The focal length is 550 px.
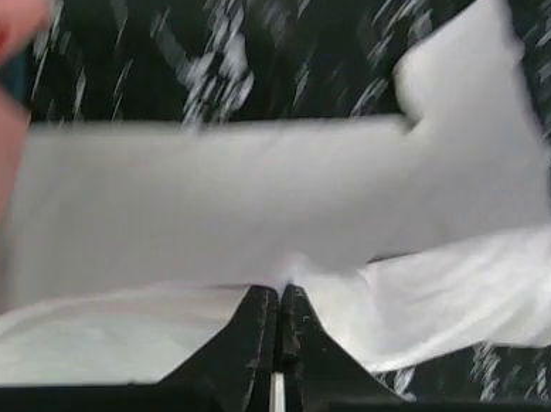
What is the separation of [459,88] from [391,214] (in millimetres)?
156

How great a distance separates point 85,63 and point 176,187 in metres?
0.108

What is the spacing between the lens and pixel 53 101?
1.225 ft

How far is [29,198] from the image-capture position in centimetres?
36.8

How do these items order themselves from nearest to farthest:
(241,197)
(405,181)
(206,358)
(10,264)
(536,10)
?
1. (206,358)
2. (10,264)
3. (241,197)
4. (405,181)
5. (536,10)

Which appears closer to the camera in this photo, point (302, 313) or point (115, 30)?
point (302, 313)

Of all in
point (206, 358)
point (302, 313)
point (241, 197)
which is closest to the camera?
point (206, 358)

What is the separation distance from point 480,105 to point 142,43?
369 millimetres

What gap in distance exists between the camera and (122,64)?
0.394 meters

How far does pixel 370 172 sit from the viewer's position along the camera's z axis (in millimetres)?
517

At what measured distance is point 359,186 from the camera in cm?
51.1

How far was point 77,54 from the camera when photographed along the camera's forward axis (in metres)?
0.378

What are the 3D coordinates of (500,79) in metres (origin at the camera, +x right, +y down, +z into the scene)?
(0.248, -0.139, 0.602)

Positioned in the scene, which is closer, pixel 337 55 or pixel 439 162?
pixel 337 55

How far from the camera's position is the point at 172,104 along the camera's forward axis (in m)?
0.416

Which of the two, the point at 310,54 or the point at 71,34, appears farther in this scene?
the point at 310,54

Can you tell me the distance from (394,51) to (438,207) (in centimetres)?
16.5

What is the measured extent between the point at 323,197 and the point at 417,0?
215 mm

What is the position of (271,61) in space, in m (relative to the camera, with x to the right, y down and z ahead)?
(-0.003, -0.118, 0.455)

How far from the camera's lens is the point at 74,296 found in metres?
0.392

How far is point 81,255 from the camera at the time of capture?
39.1 centimetres

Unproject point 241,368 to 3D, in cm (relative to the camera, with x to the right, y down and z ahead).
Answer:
(-0.5, 2.5, 8.6)

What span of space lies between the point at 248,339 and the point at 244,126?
361 millimetres
